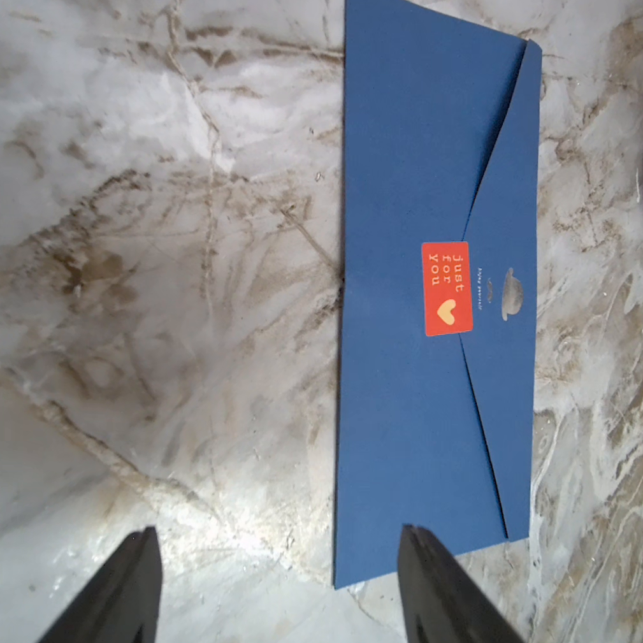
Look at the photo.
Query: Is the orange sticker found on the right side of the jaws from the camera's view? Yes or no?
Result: yes
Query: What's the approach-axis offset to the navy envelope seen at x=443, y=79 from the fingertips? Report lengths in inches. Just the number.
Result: 5.6
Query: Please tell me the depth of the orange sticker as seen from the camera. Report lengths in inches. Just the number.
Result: 7.3
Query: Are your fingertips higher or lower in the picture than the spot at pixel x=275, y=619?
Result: higher
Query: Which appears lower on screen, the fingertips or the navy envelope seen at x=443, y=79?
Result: the fingertips
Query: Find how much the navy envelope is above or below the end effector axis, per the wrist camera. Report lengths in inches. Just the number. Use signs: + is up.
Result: +3.4
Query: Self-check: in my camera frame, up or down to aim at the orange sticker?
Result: up
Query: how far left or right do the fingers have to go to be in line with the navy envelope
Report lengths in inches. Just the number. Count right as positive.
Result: +2.8
